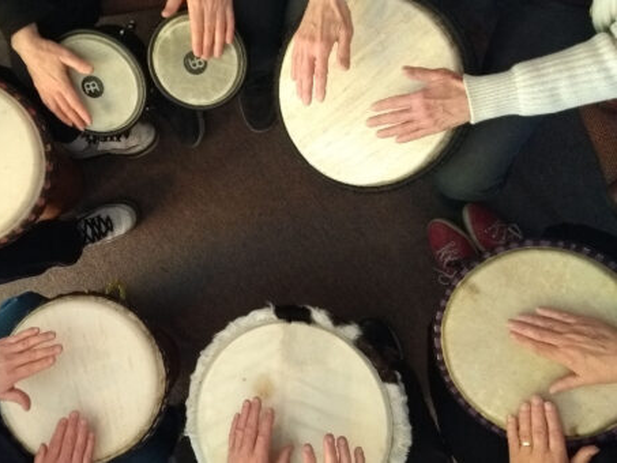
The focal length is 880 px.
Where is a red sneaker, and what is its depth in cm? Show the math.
Location: (488, 228)
Edge pixels: (463, 214), (519, 240)
Span in the image = sqrt((519 - 463)^2 + (240 - 214)^2) = 62 px
Actual span: about 13.9 cm
Depth = focal length * actual span / span in the image = 880 * 13.9 / 62 = 197.3 cm
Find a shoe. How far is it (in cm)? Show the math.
Location: (116, 143)
Edge pixels: (67, 150), (157, 136)
Span in the image = sqrt((157 - 67)^2 + (150 - 136)^2) = 91 px
Actual span: about 21.6 cm
Depth = focal length * actual span / span in the image = 880 * 21.6 / 91 = 208.9 cm
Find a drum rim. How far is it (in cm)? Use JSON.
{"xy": [45, 151], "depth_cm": 171.1}
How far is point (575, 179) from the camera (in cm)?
197.7
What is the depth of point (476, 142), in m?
1.728
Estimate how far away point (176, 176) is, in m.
2.166
